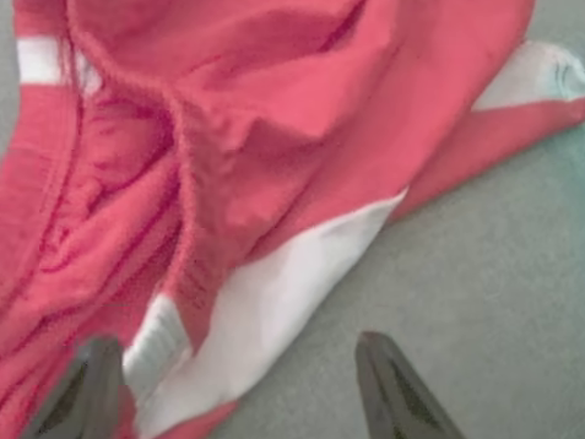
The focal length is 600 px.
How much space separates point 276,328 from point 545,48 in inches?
7.99

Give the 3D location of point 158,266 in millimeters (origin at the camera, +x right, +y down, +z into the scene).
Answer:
(-36, 13, 162)

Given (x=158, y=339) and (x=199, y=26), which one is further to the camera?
(x=199, y=26)

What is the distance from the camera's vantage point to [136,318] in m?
0.152

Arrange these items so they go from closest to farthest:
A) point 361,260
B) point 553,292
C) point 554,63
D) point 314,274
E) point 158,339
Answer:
point 158,339 → point 314,274 → point 361,260 → point 553,292 → point 554,63

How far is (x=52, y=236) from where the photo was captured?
15.2 cm

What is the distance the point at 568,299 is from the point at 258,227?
127 mm

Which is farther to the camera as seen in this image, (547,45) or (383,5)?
(547,45)

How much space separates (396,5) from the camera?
0.229 m

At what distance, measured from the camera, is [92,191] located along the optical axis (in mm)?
164

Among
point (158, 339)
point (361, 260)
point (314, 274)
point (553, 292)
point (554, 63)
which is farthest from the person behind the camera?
point (554, 63)

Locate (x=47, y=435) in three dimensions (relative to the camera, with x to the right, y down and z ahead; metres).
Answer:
(-0.033, 0.029, 0.074)

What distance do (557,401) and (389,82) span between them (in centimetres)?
12.7

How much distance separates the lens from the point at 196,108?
16.8 cm

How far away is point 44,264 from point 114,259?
0.017 m

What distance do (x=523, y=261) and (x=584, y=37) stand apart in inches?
7.33

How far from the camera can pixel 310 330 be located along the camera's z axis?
0.180 m

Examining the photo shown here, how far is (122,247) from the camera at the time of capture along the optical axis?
0.500 feet

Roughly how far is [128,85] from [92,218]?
0.127 feet

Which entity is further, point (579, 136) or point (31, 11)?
point (579, 136)

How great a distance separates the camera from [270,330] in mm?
168

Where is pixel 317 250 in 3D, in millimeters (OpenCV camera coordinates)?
(7, 10, 184)

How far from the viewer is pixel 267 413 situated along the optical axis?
6.29 inches
